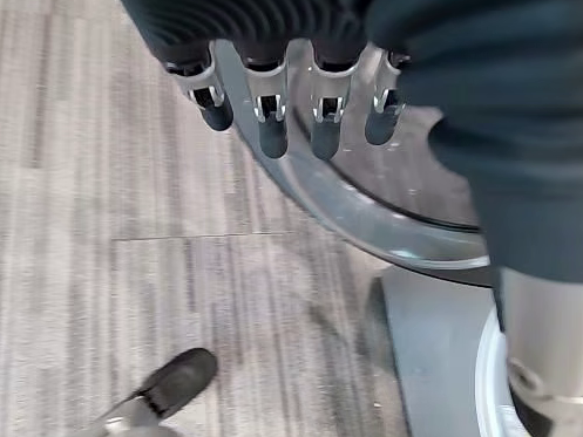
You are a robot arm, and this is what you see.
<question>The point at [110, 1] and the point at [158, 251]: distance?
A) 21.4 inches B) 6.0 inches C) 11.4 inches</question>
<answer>A) 21.4 inches</answer>
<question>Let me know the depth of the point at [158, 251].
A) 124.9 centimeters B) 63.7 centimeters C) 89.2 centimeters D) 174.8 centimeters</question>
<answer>B) 63.7 centimeters</answer>
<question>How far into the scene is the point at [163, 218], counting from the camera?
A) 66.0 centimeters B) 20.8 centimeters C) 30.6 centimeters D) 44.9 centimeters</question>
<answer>A) 66.0 centimeters</answer>
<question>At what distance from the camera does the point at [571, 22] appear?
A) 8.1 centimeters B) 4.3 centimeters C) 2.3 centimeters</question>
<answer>B) 4.3 centimeters</answer>
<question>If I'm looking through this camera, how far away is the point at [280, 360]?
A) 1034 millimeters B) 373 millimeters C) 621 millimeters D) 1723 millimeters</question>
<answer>C) 621 millimeters</answer>
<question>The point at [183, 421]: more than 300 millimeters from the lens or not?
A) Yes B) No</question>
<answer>A) Yes</answer>
